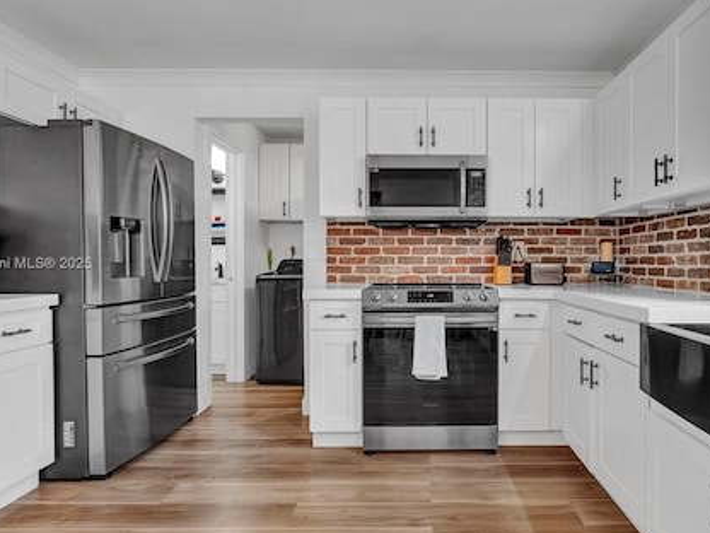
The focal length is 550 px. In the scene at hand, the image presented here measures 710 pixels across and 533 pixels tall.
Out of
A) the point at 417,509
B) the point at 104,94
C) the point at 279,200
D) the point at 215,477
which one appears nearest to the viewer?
the point at 417,509

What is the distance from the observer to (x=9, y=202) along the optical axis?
297 cm

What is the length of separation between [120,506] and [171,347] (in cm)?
108

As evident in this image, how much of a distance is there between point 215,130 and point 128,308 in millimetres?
1893

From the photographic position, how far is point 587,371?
260 centimetres

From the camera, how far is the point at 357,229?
13.0 feet

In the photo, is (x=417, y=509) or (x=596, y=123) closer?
(x=417, y=509)

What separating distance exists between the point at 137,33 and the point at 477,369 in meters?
2.79

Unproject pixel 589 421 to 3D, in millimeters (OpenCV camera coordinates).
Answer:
(1147, 754, 2589)

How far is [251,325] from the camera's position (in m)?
5.32

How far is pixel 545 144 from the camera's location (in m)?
3.45

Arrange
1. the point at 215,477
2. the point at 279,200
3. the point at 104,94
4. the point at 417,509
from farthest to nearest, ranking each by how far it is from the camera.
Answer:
the point at 279,200, the point at 104,94, the point at 215,477, the point at 417,509

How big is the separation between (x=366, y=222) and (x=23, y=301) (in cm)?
204

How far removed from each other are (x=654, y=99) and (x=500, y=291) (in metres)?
1.30

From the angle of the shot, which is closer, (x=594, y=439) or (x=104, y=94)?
(x=594, y=439)

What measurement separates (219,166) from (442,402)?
3.50m

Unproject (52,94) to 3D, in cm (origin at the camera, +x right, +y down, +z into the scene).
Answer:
(-179, -103, 357)

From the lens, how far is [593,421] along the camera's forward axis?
2538 millimetres

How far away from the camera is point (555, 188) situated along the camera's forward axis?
3.46 meters

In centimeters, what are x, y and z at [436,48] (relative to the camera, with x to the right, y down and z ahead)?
(51, -135, 340)

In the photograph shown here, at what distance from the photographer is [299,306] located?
5.04 meters

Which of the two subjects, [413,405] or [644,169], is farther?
[413,405]

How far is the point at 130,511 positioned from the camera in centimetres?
258
